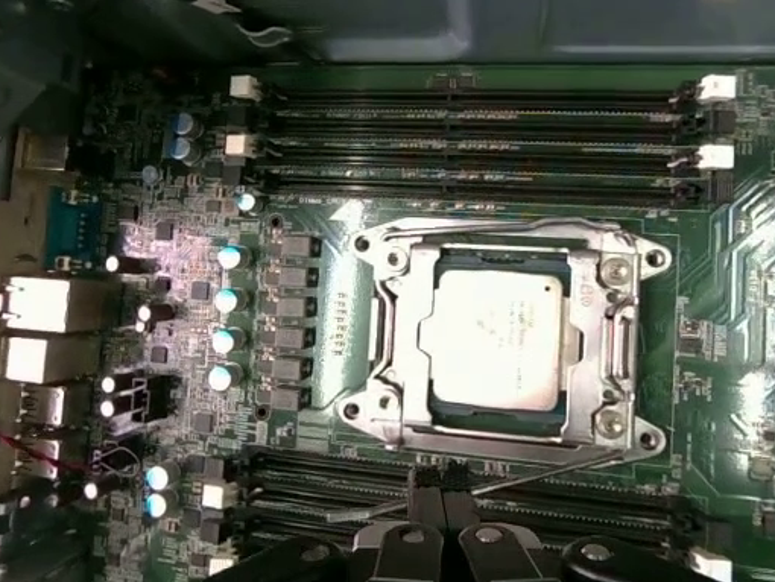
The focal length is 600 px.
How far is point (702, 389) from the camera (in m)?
0.183
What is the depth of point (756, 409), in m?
0.179
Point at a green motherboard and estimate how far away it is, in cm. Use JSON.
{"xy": [763, 321], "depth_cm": 18.1}
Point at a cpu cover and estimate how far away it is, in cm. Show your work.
Pixel: (601, 321)
Edges: (496, 456), (502, 222)
Size in pixels = sqrt((502 - 496)^2 + (456 - 222)^2) = 234 px
Physical size: about 7.5 cm
Depth = focal length * physical size / size in pixels = 600 * 7.5 / 234 = 19.2 cm
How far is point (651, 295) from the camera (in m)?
0.187
